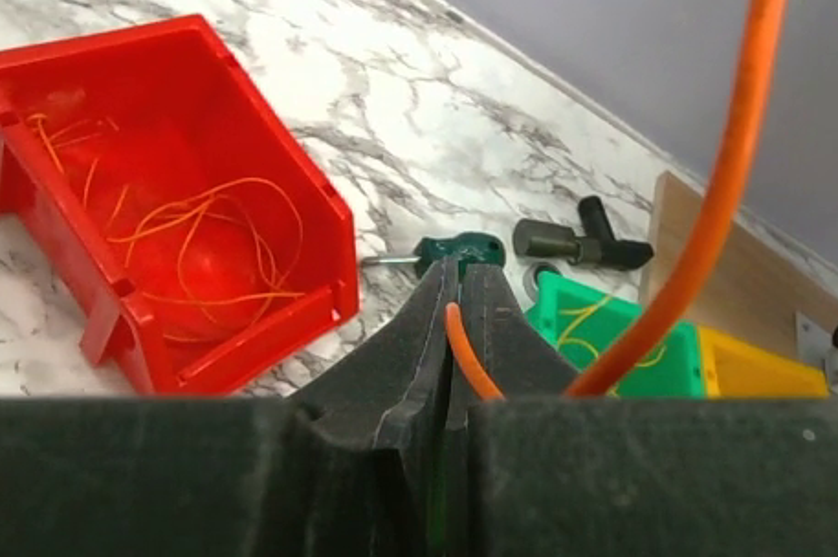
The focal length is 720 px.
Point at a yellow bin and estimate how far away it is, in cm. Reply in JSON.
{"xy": [738, 367], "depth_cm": 48.8}
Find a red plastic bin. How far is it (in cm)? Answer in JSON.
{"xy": [114, 127], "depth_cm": 39.2}
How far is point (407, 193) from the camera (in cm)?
50.8
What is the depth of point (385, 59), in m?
0.570
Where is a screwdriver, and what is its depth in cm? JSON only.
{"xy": [472, 246], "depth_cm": 47.3}
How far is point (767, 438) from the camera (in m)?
0.033
